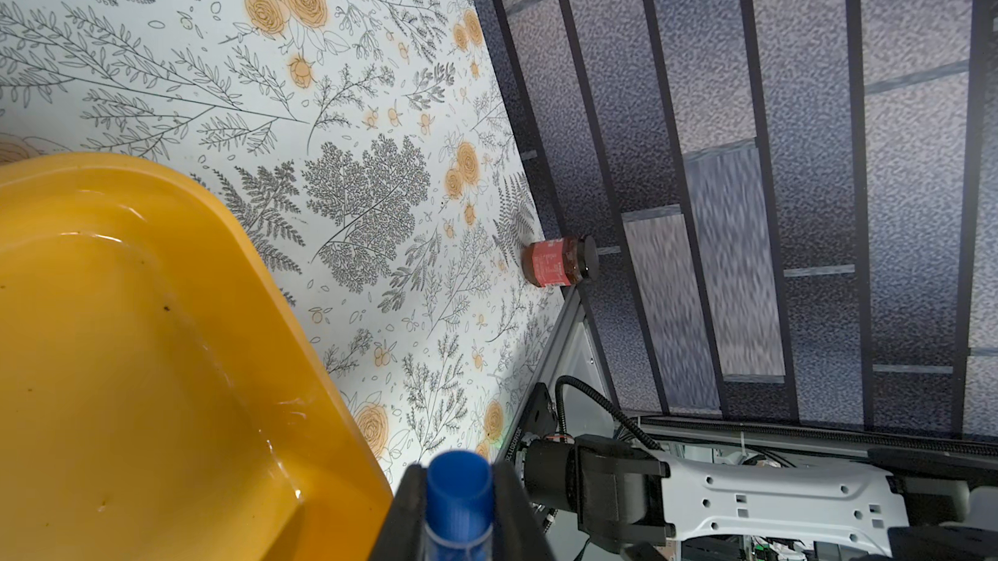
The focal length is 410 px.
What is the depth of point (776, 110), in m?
0.473
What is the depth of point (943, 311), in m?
0.487
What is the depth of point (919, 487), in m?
0.345
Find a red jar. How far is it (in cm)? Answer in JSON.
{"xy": [559, 262], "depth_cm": 50.3}
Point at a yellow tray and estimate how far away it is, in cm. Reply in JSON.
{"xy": [114, 453], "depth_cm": 18.4}
